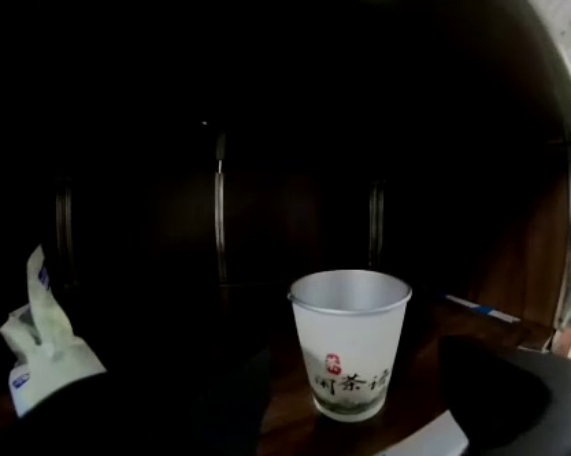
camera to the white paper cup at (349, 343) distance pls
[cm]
8.3
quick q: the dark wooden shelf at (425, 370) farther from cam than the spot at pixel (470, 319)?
No
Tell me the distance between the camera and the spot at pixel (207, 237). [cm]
42.8
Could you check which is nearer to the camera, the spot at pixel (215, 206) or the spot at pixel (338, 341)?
spot at pixel (338, 341)
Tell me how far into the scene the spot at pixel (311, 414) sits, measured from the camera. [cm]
10.8
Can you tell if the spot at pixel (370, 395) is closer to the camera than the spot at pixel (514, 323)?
Yes
